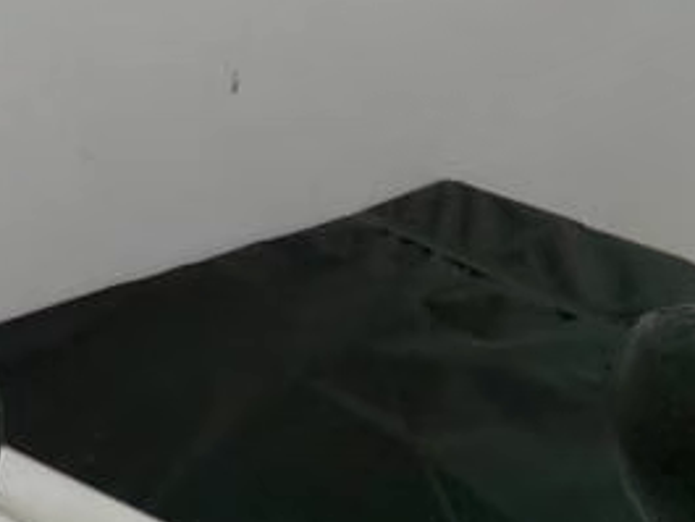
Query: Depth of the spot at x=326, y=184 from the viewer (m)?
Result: 0.633 m
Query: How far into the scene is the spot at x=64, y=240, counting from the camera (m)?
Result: 0.498 m
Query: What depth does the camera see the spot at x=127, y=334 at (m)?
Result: 0.523 m
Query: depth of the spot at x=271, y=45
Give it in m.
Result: 0.562 m
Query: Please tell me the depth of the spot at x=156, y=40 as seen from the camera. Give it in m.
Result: 0.506 m
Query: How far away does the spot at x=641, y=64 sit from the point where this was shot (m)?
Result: 0.842 m
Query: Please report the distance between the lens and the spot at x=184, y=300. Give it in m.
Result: 0.559 m
